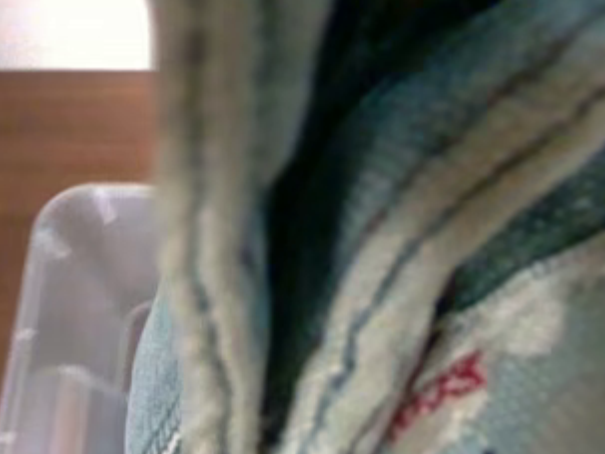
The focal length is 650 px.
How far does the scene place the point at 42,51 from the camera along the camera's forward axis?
580 mm

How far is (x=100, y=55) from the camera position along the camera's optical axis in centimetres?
58.4

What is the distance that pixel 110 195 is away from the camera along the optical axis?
37.1 cm

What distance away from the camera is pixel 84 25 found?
1.819ft

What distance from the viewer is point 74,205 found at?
370 mm

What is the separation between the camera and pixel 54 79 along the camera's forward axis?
594 mm

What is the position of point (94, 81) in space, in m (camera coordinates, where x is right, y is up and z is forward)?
(-0.181, 0.128, 0.592)

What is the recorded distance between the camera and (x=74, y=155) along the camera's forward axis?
1.815ft

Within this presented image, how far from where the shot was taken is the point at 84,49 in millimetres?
577

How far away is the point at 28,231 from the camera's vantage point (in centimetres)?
51.8
